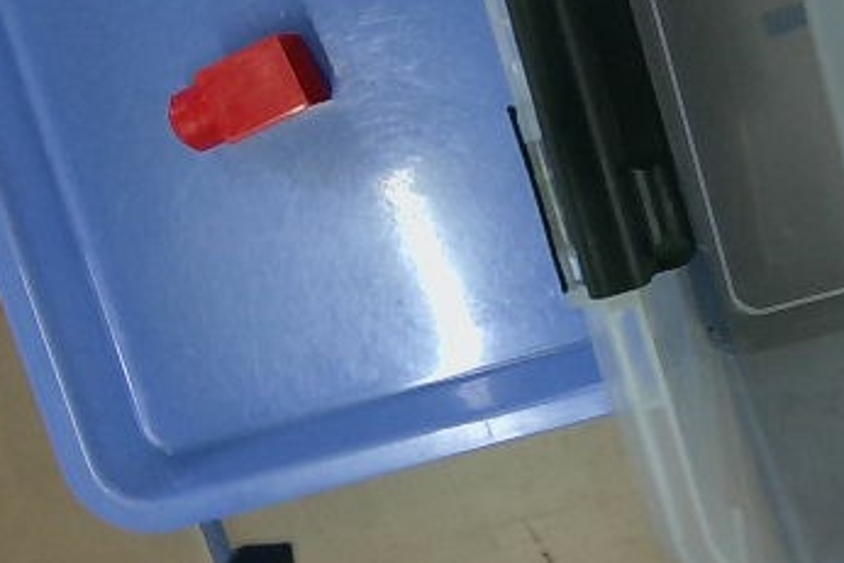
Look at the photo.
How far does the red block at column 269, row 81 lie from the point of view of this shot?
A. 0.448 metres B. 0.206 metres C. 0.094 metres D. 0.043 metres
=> A
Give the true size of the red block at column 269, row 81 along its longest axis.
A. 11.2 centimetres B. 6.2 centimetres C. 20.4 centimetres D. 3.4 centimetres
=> B
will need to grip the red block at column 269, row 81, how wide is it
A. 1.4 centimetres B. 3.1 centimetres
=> B
